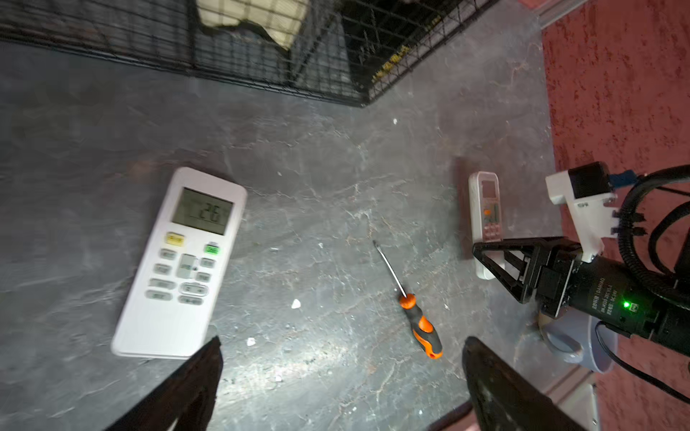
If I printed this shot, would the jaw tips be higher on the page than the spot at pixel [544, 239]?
No.
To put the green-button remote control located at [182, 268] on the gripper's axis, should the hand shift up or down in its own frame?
Down.
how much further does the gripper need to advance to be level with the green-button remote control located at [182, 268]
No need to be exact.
85 millimeters.
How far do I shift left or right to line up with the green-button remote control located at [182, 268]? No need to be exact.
Left 118 millimeters.
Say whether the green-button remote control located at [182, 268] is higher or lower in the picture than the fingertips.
Higher.
